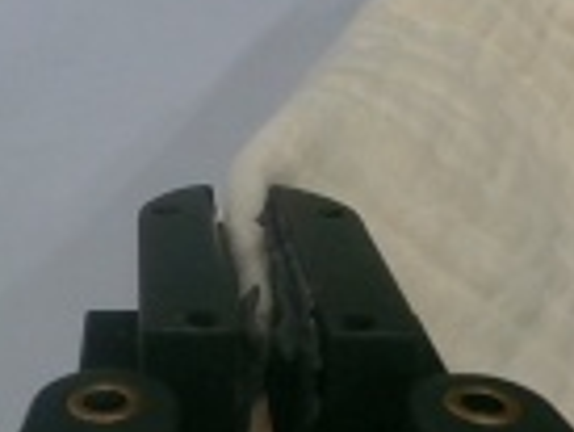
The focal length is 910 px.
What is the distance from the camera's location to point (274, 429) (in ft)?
0.314

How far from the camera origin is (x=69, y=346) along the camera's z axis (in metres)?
0.158

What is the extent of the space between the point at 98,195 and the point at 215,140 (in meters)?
0.028

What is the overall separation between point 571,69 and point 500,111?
0.71 inches

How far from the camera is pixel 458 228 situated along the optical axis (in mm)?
166

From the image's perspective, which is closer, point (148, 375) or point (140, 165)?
point (148, 375)

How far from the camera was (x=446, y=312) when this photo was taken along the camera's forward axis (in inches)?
6.43

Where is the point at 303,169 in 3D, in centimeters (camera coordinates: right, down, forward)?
(0.2, -0.8, 15.6)

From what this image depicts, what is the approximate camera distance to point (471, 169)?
0.554ft

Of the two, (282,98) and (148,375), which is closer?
(148,375)

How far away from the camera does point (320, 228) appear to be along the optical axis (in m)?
0.105

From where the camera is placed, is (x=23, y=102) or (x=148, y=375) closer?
(x=148, y=375)

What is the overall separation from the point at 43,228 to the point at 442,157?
2.95 inches

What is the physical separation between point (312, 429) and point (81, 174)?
0.356ft

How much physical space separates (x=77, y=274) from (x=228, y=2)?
0.080 meters

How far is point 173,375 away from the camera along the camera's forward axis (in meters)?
0.083

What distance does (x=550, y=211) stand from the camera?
0.172 metres

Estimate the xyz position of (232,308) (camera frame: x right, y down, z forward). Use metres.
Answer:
(-0.005, 0.009, 0.088)

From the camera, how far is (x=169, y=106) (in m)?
0.193

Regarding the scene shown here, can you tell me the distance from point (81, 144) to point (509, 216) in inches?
3.30

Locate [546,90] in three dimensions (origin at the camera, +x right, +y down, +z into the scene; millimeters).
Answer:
(48, -23, 181)
